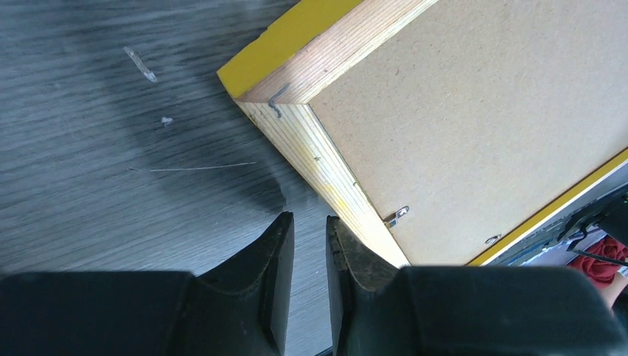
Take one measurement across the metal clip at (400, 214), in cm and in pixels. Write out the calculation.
True size ≈ 1.6 cm
Opposite edges: (386, 225), (409, 209)
Size in pixels = √((409 − 386)² + (225 − 209)²) = 28 px
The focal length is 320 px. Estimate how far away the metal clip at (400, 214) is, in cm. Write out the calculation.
Depth = focal length × true size / size in pixels = 320 × 1.6 / 28 = 18.3 cm
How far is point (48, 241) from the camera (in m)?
0.105
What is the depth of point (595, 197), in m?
0.441
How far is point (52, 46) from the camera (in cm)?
7.3
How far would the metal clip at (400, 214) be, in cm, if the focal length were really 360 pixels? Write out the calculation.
Depth = focal length × true size / size in pixels = 360 × 1.6 / 28 = 20.6 cm
